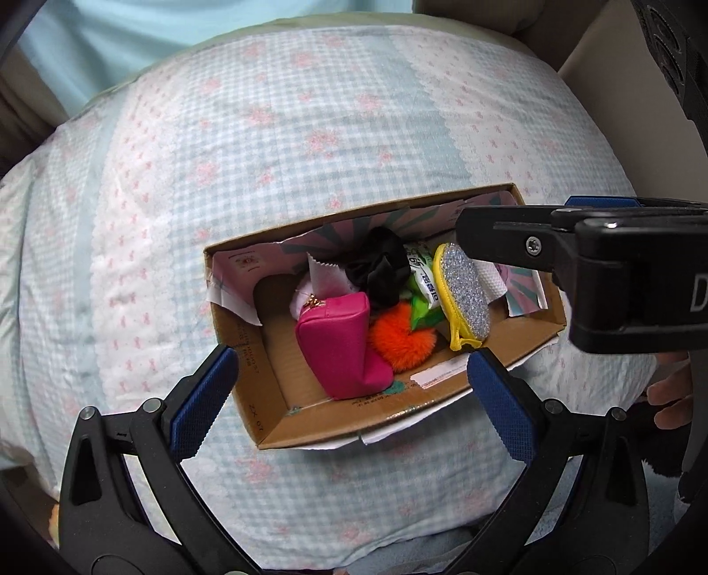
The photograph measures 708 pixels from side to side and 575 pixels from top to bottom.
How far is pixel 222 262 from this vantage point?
21.9cm

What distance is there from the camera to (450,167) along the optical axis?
13.92 inches

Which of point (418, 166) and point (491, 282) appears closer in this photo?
point (491, 282)

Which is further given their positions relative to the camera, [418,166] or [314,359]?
[418,166]

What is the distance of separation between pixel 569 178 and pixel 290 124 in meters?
0.500

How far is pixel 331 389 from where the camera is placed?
23.7 centimetres

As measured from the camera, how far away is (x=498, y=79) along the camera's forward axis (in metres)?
0.410

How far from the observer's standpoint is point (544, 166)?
0.374 metres

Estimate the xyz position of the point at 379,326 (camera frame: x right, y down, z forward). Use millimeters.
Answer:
(24, 52, 257)

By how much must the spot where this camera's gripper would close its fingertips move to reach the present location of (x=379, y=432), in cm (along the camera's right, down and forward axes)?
(2.1, 9.5, 6.2)

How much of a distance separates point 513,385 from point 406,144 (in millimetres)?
352

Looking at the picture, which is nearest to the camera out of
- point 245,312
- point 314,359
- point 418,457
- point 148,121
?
point 314,359

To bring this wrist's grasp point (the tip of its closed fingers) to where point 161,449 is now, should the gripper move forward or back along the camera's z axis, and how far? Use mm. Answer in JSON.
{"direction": "back", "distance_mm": 81}

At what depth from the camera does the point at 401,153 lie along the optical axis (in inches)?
13.79

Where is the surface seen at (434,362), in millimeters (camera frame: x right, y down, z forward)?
(81, 92, 257)

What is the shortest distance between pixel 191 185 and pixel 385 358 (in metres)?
0.333

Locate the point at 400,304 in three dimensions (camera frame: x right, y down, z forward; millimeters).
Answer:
(45, 33, 267)

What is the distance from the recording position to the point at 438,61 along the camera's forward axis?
401mm

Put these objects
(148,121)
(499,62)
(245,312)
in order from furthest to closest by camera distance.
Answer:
(499,62) > (148,121) > (245,312)

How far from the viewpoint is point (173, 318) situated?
280 millimetres

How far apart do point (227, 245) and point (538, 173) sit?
47.4 cm

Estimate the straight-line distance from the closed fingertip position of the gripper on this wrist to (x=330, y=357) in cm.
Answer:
9.6

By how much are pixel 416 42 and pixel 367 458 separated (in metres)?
0.721

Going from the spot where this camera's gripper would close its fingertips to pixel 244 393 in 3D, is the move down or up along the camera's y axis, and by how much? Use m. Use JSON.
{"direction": "down", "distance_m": 0.063}

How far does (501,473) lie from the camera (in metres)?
0.259

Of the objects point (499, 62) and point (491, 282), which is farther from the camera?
point (499, 62)

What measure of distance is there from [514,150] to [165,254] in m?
0.556
